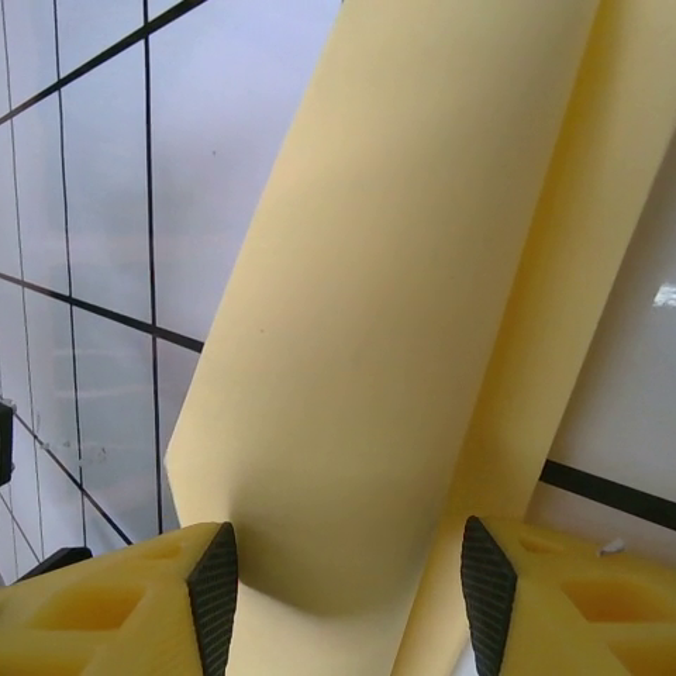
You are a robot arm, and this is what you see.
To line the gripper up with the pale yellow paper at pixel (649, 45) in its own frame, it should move 1.5 in right and 3.0 in up.
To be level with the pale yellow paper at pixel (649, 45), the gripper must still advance 0.5 in.
